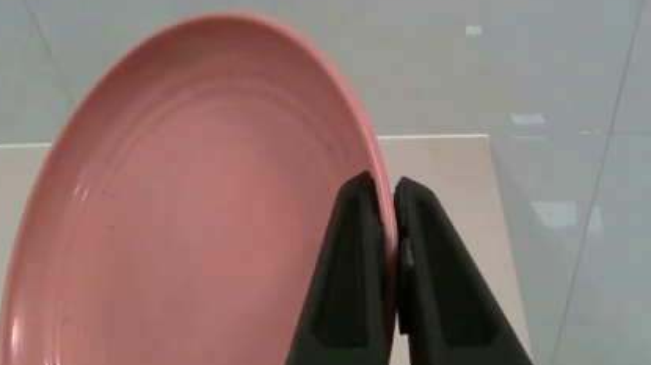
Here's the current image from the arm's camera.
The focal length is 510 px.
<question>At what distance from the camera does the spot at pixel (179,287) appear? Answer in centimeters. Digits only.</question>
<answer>17.6</answer>
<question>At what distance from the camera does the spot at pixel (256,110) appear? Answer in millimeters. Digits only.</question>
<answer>164</answer>
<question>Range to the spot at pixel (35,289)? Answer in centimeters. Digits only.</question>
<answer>19.4</answer>
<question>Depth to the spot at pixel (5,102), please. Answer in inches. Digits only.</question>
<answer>31.3</answer>
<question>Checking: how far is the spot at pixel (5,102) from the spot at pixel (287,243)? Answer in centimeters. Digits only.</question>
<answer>81.0</answer>
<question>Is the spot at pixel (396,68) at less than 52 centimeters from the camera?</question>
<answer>Nope</answer>
